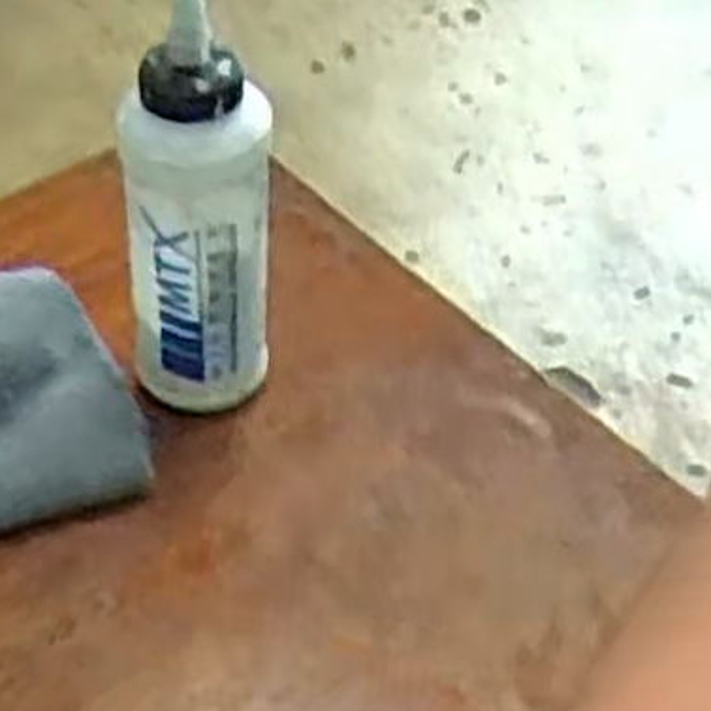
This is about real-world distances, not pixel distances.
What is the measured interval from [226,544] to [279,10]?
1.20m

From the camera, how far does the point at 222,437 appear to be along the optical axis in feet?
2.14

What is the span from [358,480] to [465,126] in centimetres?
96.8

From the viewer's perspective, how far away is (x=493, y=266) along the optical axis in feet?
4.71

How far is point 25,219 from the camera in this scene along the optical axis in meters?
0.74

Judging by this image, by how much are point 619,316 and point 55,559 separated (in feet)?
2.96

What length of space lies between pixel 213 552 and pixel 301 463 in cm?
6.2

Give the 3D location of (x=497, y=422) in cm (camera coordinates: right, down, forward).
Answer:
(6.2, 3.0, 67.4)

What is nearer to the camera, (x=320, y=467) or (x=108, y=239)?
(x=320, y=467)

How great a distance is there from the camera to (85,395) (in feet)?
2.09

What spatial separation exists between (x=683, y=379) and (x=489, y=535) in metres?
0.78

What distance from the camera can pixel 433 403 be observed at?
0.67 meters

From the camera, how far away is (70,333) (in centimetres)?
65.1

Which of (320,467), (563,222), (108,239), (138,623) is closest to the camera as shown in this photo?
(138,623)

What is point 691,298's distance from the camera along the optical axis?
1.45m

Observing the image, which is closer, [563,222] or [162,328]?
[162,328]

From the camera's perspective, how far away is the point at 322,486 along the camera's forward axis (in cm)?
64.0

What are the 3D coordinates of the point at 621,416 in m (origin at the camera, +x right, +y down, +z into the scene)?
(0.230, 0.054, 1.342)

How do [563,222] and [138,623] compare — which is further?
[563,222]

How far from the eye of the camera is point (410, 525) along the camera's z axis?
631mm

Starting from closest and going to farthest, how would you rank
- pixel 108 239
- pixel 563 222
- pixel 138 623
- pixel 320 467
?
pixel 138 623, pixel 320 467, pixel 108 239, pixel 563 222

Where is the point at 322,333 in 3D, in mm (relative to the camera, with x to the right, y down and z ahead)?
(-16, -10, 691)
